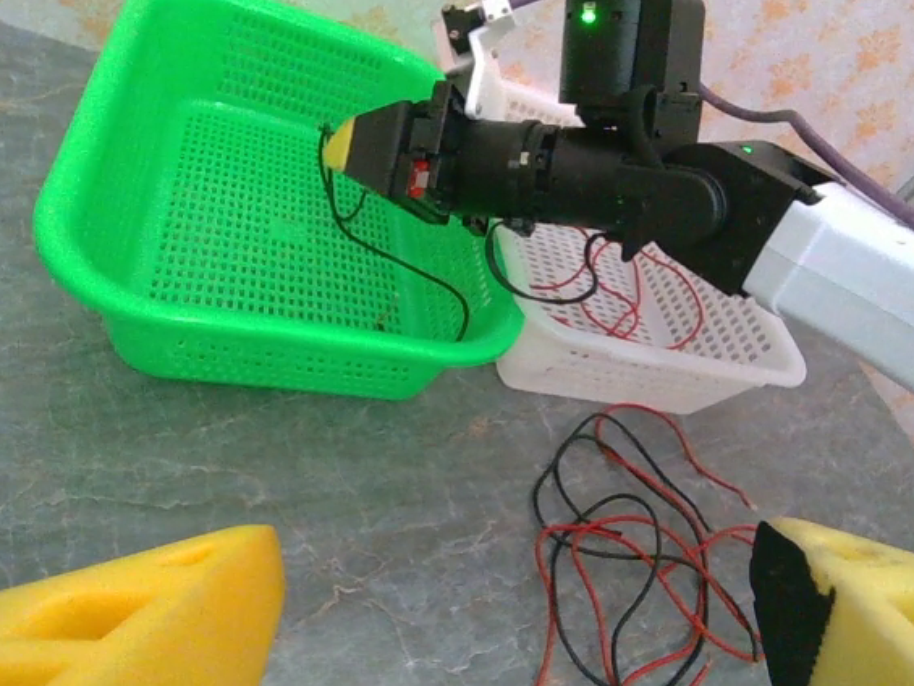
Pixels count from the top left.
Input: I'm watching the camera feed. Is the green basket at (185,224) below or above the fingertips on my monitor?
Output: In the image, the green basket at (185,224) is above the fingertips.
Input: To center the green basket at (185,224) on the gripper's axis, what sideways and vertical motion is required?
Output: Go 23.7 cm left and 6.4 cm down.
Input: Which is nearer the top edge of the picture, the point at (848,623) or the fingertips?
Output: The fingertips are nearer the top of the picture than the point at (848,623).
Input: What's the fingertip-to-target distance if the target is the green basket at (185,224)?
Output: I estimate 44.0 cm.
